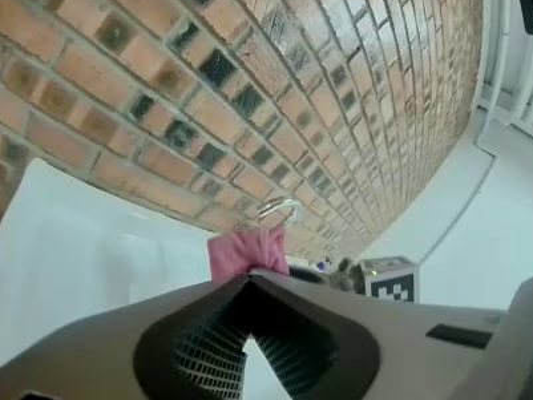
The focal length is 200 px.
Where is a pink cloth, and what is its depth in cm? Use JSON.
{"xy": [242, 251], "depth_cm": 23.3}
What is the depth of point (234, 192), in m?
0.46
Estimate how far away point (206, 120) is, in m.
0.33
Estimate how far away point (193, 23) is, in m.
0.24
